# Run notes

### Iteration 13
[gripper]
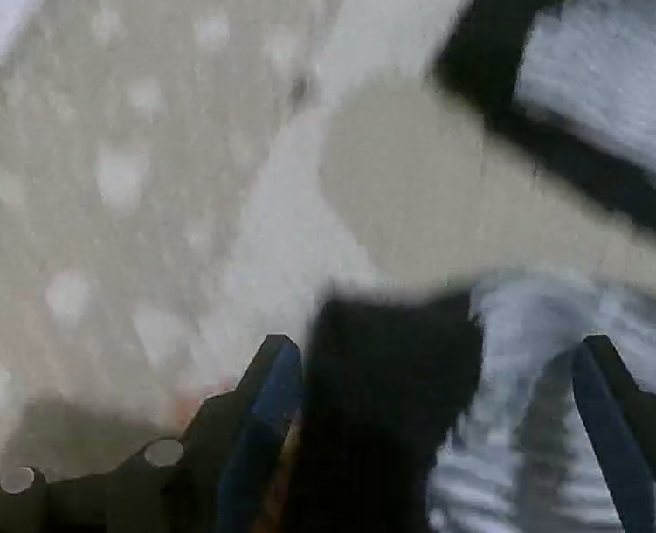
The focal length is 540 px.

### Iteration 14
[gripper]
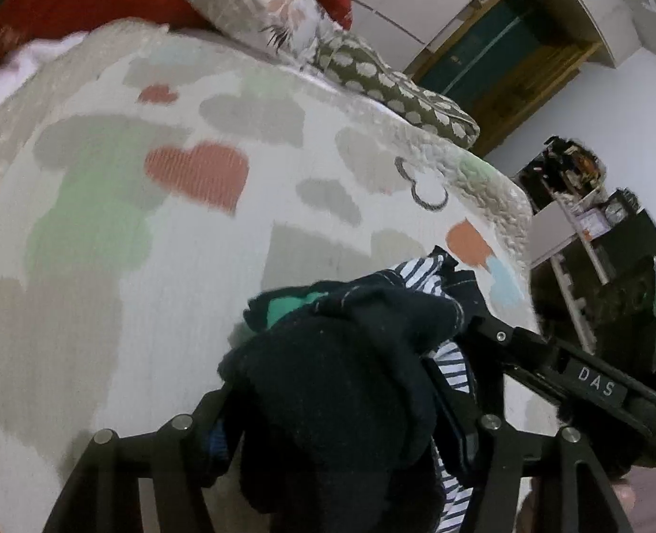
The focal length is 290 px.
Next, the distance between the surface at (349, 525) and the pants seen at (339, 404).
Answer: 1.6 in
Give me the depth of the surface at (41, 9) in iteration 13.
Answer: 6.2 in
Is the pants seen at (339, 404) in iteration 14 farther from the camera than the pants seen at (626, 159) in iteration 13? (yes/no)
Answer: no
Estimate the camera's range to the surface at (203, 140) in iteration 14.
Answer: 9.2 in
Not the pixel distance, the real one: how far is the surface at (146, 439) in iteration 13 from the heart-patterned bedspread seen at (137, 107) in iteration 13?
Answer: 3.7 in
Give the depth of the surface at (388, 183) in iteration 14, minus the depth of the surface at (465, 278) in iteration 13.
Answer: 8.4 in
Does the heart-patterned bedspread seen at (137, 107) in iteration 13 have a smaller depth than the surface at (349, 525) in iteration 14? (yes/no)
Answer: no
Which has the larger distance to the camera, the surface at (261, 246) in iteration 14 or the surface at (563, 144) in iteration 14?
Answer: the surface at (563, 144) in iteration 14
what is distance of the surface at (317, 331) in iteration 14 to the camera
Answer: 4.0 in
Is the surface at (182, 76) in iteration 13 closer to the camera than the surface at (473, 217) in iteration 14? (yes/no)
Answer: yes
